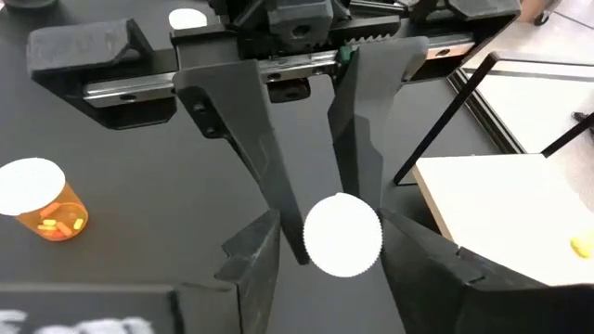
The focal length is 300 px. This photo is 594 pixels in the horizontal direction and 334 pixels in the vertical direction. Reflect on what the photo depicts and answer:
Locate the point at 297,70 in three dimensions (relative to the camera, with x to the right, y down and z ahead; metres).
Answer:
(0.000, -0.043, 0.132)

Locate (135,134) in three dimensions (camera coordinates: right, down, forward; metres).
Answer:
(-0.187, -0.040, 0.343)

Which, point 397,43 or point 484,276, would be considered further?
point 397,43

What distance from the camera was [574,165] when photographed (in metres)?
1.958

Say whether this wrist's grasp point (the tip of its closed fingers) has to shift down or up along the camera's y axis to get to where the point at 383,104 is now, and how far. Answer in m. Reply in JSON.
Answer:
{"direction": "up", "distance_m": 0.043}

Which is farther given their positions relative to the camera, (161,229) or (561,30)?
(561,30)

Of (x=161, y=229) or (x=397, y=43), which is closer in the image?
(x=397, y=43)

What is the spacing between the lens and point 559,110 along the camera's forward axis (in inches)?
90.09

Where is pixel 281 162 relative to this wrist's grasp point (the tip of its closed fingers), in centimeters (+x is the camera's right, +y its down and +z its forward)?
(-1.7, -2.1, 0.2)

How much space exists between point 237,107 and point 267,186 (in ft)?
0.099

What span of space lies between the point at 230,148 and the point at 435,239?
11.99 inches

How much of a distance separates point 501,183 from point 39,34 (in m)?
0.405

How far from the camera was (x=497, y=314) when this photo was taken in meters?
0.050

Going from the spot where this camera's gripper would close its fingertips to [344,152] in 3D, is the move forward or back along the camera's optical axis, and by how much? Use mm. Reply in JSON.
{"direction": "forward", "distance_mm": 19}

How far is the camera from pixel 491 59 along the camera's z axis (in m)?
0.237

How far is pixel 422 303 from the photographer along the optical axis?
7.4 centimetres

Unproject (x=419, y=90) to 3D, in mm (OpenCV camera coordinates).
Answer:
(203, -131, 503)

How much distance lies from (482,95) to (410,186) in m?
0.257

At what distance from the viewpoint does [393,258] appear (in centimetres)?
9.0

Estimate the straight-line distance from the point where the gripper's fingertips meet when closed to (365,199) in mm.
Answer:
17

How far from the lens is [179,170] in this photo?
1.071 feet

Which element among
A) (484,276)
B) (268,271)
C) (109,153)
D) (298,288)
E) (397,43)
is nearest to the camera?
(484,276)

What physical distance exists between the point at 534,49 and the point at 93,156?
369.1 centimetres

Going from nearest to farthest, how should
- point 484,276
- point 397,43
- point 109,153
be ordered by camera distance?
point 484,276, point 397,43, point 109,153

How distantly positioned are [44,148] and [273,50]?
317mm

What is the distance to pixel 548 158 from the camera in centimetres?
38.6

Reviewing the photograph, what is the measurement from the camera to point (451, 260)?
2.62 inches
